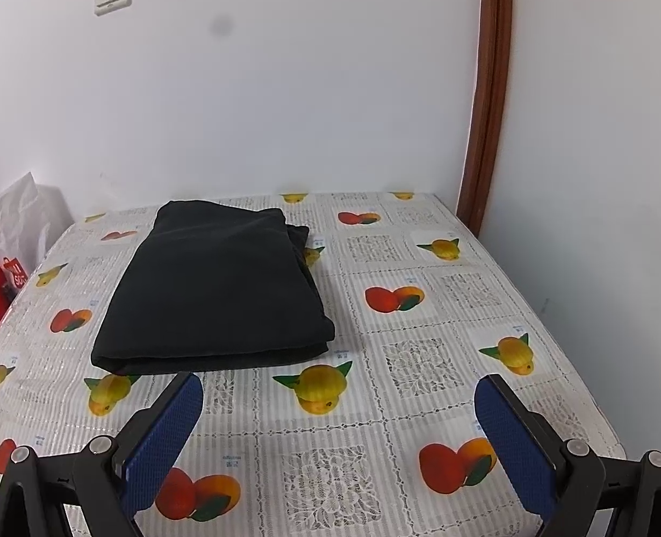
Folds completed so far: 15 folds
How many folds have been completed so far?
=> 15 folds
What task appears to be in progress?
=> The robot appears to be handling or folding a dark piece of fabric.
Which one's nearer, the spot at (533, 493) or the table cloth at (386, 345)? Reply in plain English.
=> Looks like the spot at (533, 493).
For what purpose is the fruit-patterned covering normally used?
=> Covering and protecting a table
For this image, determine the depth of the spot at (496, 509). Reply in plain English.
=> Around 200 millimeters.
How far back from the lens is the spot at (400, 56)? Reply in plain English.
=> Around 581 millimeters.
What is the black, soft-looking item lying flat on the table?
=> It is a folded piece of black fabric, possibly a garment.
